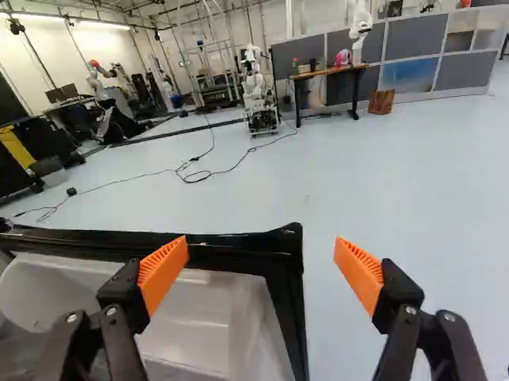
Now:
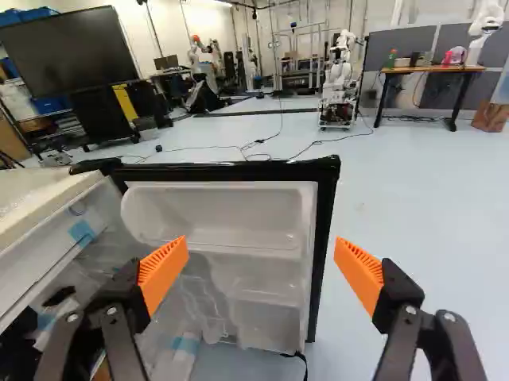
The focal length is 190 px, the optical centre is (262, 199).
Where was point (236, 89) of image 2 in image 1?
[155, 110]
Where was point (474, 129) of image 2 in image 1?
[372, 115]
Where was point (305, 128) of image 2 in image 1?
[237, 139]
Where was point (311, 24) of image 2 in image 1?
[217, 41]
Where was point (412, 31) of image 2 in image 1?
[305, 40]
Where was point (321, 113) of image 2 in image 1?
[248, 122]
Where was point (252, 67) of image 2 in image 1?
[167, 86]
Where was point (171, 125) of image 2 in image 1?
[83, 162]
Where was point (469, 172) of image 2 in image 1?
[378, 149]
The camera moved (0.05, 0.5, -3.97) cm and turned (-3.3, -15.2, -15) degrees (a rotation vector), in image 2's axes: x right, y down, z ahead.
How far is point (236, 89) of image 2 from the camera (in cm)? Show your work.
Match in image 1: (155, 110)
Lens distortion: small
With the camera's turn undone = (155, 110) rotated by (3.3, 15.2, 15) degrees = (237, 88)
Parallax in x = 237 - 236 = 1 px, too small to triangulate
Estimated depth ≈ 749.5 cm
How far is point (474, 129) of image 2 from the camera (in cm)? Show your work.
Match in image 1: (372, 115)
Lens distortion: too large to triangulate
Estimated depth ≈ 240.2 cm
